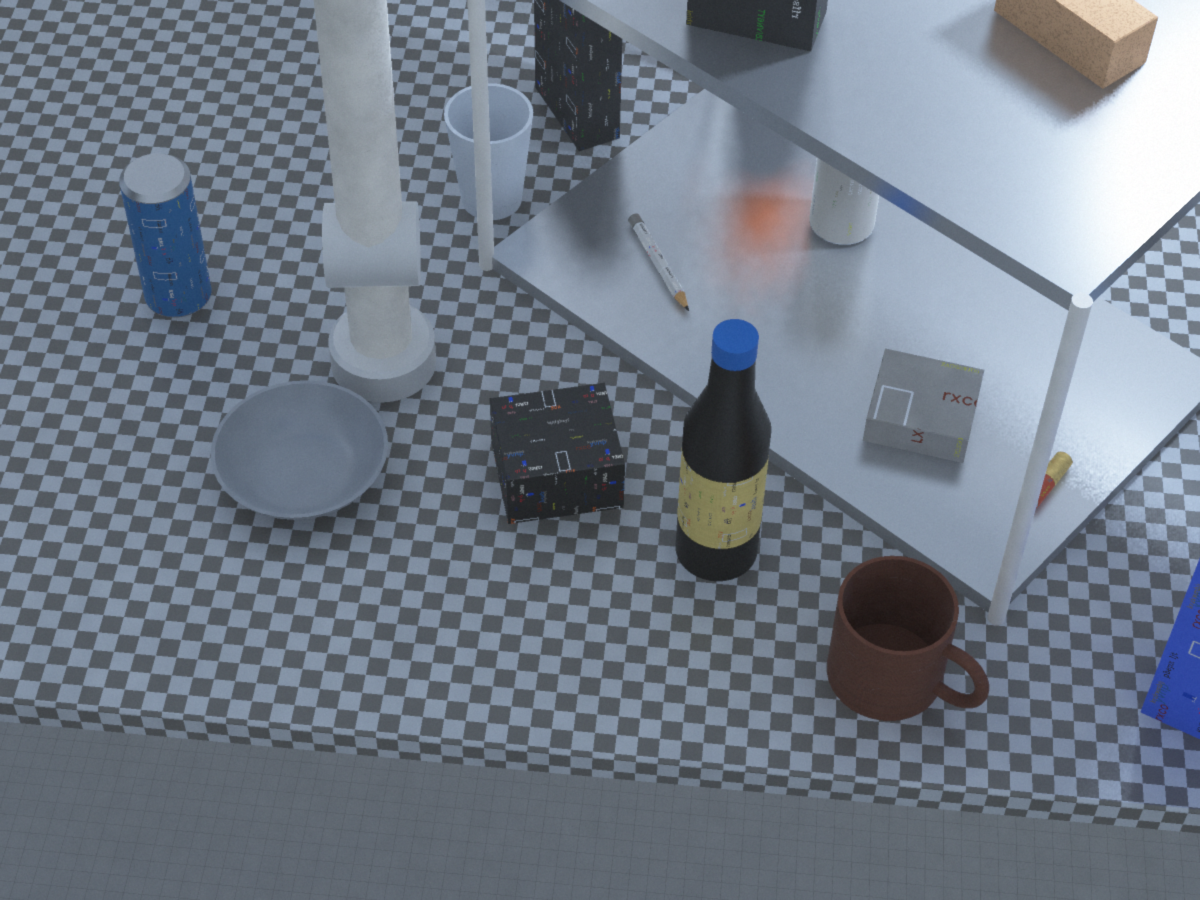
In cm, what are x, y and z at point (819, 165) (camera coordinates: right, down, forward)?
(17.3, -22.4, 171.4)

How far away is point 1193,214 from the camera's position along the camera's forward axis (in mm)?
1809

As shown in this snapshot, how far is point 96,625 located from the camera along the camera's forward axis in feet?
5.047

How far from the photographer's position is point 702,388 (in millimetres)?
1665

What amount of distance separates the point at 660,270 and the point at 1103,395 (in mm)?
358

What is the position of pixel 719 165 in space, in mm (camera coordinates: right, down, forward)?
(100, -237, 1819)

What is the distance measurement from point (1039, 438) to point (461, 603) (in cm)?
43.0

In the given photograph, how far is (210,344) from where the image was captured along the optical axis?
1.706m

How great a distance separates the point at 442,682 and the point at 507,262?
0.391 meters

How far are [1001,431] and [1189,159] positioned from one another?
327mm

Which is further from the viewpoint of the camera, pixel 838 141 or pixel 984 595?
pixel 984 595

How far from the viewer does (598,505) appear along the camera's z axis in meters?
1.601

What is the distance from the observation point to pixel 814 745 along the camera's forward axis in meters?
1.484

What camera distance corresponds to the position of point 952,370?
1.643 meters

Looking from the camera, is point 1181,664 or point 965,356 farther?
point 965,356

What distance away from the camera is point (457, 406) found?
65.71 inches

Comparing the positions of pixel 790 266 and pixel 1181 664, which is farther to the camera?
pixel 790 266
